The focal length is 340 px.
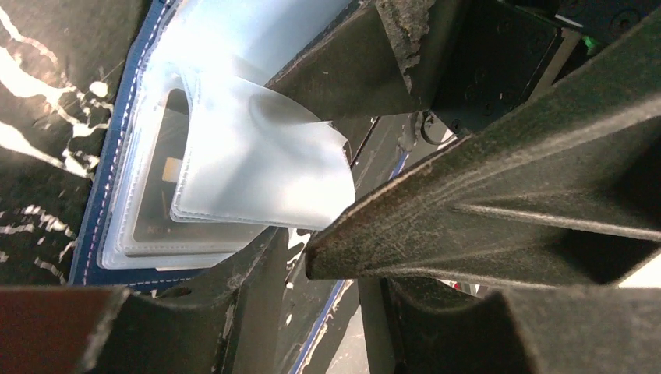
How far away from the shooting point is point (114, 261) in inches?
4.80

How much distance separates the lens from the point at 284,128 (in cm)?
12.5

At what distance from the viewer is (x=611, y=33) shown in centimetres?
8.6

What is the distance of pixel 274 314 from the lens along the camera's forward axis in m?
0.119

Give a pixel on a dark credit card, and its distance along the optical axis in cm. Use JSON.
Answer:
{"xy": [156, 214], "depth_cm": 13.0}

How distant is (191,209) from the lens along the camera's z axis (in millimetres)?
98

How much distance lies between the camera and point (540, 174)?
73 millimetres

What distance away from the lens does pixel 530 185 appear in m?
0.074

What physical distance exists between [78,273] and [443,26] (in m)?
0.156

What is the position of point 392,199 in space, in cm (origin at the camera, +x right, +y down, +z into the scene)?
(1.4, 0.2, 7.1)

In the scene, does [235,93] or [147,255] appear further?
[147,255]

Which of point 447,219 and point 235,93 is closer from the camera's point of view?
point 447,219

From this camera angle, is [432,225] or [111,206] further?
[111,206]

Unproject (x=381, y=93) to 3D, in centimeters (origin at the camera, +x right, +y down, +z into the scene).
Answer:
(2.3, -3.9, 13.6)

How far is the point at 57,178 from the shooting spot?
0.332ft

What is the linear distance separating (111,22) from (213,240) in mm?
93

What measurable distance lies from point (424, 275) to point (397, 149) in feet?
0.729
